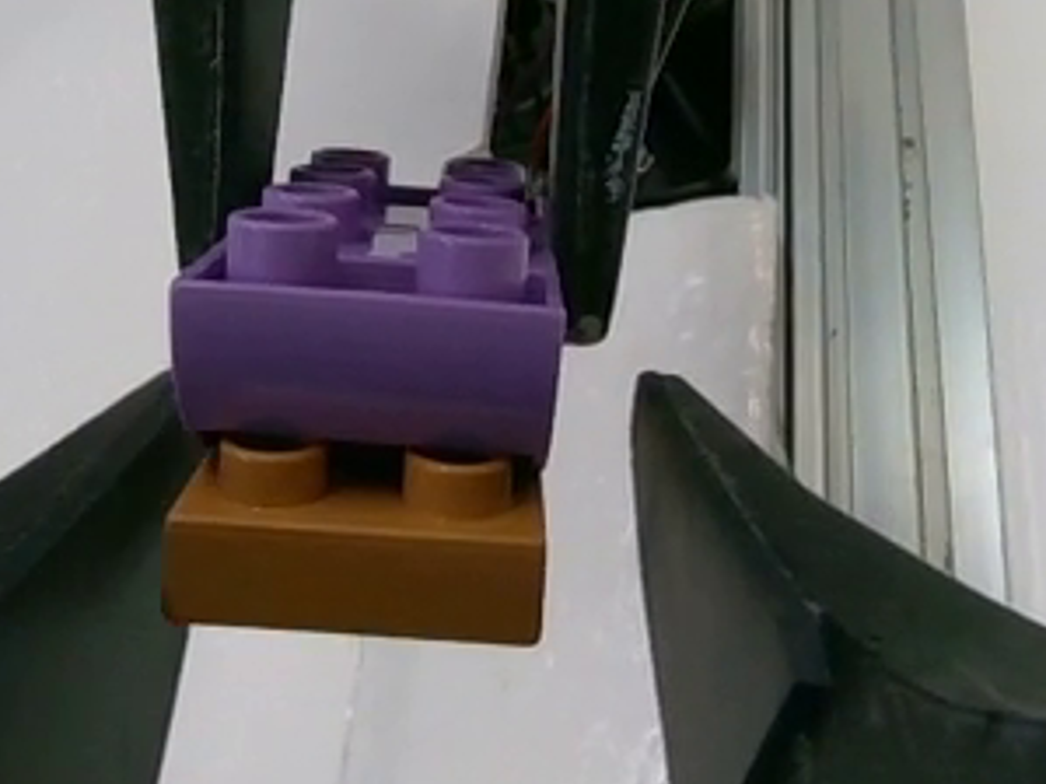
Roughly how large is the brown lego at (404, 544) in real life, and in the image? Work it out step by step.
True size ≈ 3.1 cm
Endpoints: (170, 528), (543, 554)
Apparent size = √((543 - 170)² + (554 - 528)²) = 374 px
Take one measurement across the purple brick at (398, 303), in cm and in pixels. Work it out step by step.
True size ≈ 3.1 cm
Endpoints: (176, 285), (560, 317)
Apparent size = √((560 - 176)² + (317 - 285)²) = 385 px
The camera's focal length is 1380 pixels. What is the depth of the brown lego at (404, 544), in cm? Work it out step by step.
Depth = focal length × true size / apparent size = 1380 × 3.1 / 374 = 11.4 cm
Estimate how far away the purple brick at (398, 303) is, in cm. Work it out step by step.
Depth = focal length × true size / apparent size = 1380 × 3.1 / 385 = 11.1 cm
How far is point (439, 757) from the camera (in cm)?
43.6
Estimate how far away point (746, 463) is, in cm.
11.3
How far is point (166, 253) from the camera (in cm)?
64.9
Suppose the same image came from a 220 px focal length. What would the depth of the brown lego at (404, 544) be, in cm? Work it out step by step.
Depth = focal length × true size / apparent size = 220 × 3.1 / 374 = 1.8 cm
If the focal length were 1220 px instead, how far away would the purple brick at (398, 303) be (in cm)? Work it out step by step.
Depth = focal length × true size / apparent size = 1220 × 3.1 / 385 = 9.8 cm
